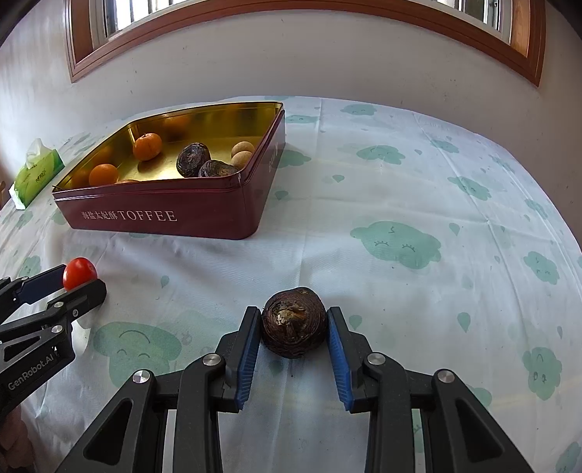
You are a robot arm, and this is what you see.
The spot at (465, 224) is more remote from the camera than the dark brown wrinkled fruit at (294, 322) by 3.0 in.
When the spot at (478, 268) and the spot at (299, 416) are compared by camera distance, the farther is the spot at (478, 268).
The camera sees the spot at (179, 301) at a depth of 5.2 in.
Weighing the spot at (317, 170) against the spot at (168, 206) for camera distance, the nearer is the spot at (168, 206).
Relative to the camera, the spot at (411, 256) sits at a depth of 6.1 in.
